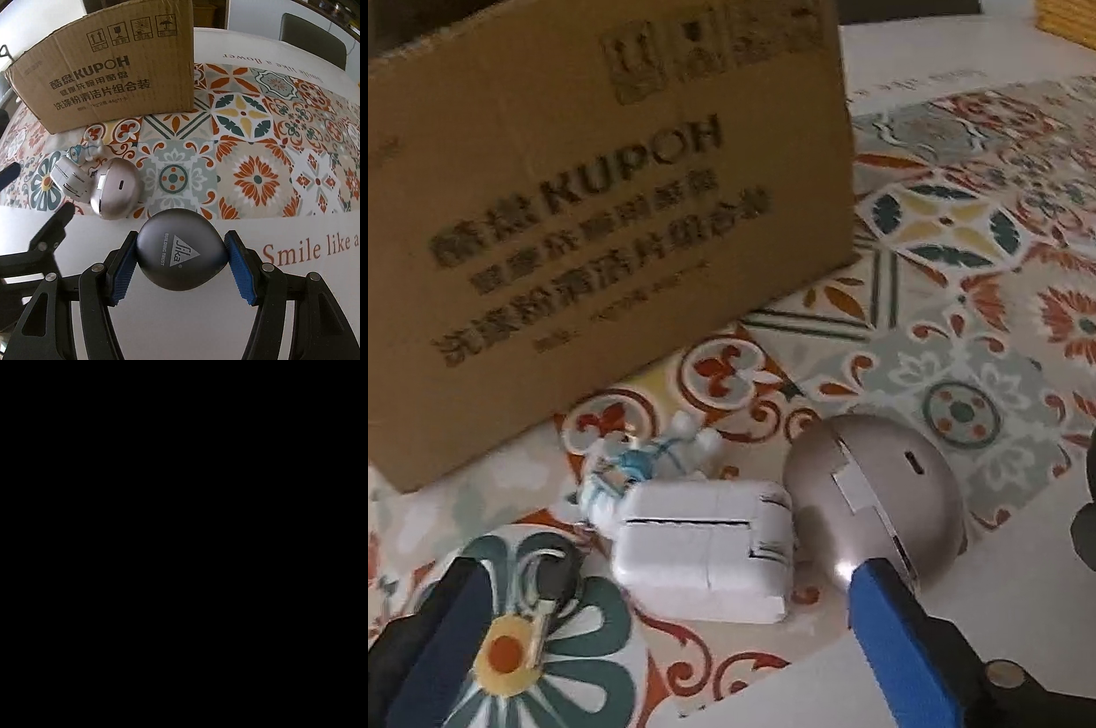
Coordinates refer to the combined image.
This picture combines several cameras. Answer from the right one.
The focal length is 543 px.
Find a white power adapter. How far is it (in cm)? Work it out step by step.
Pixel: (707, 550)
Opposite edges: (611, 550), (794, 552)
Apparent span = sqrt((794 - 611)^2 + (552 - 550)^2) = 183 px
Real span ≈ 4.5 cm
Depth = focal length * real span / apparent span = 543 * 4.5 / 183 = 13.4 cm
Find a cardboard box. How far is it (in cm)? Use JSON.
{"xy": [543, 220], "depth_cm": 15.8}
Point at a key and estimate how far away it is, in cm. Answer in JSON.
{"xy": [552, 598], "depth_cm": 16.8}
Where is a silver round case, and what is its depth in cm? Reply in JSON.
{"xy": [878, 506], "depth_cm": 13.7}
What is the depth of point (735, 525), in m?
0.13
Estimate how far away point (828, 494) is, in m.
0.14
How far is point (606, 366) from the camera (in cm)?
21.4
